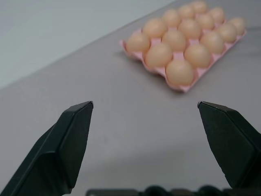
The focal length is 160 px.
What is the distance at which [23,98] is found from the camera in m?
0.21

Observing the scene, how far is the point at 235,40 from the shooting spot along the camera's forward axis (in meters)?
0.28

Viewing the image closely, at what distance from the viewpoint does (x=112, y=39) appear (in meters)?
0.30

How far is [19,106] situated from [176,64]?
0.22m

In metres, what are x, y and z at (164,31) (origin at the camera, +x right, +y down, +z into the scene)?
(0.056, -0.112, 0.265)

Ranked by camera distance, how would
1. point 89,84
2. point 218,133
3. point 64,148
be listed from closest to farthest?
point 64,148
point 218,133
point 89,84

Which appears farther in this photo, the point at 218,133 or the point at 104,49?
the point at 104,49

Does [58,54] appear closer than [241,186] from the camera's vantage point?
No

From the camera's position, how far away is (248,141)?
62 mm

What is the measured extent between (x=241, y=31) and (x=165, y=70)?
0.19 metres

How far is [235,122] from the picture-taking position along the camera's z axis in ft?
0.23

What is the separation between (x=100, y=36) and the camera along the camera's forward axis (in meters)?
0.30

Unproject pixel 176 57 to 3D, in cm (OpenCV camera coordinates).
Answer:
(6.9, -6.2, 24.1)

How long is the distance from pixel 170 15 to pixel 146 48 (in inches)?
3.75

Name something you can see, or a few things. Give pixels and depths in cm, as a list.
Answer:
- carton [191,84]: 22.4 cm

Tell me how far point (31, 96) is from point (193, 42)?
26.1 cm

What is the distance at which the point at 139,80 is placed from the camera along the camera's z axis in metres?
0.25

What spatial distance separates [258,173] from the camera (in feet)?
0.20
